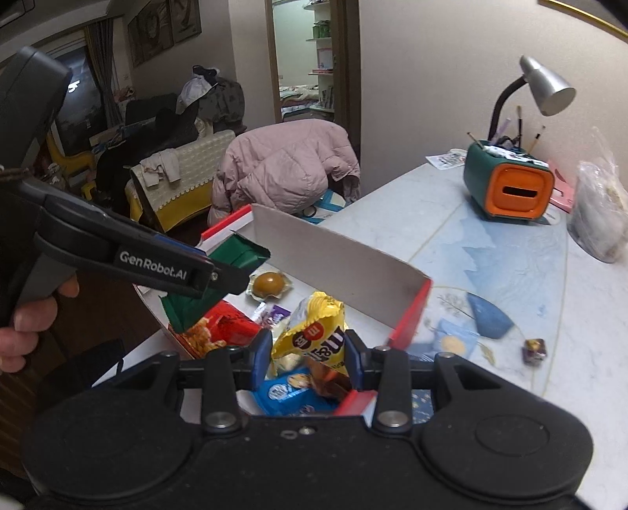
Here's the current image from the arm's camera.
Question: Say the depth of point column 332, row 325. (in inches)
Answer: About 5.0 inches from the camera.

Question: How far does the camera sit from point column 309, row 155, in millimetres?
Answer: Its depth is about 1020 millimetres.

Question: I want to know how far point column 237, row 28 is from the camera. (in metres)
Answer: Looks like 1.433 metres.

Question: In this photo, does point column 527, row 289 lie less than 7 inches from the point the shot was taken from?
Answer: Nope

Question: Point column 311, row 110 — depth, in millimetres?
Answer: I'd say 3069 millimetres.

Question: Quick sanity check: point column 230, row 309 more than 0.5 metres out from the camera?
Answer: Nope

